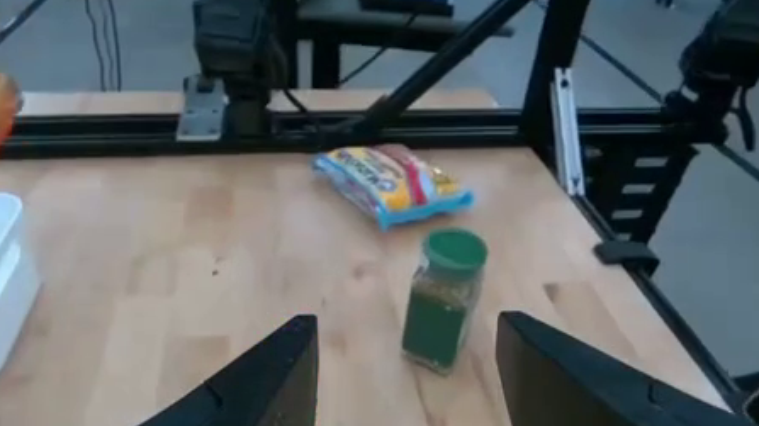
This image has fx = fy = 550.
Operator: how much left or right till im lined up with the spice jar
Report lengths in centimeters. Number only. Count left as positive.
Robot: -5.1
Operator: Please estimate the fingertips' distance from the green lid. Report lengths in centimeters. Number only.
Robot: 26.8
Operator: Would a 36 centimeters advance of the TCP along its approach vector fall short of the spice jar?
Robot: no
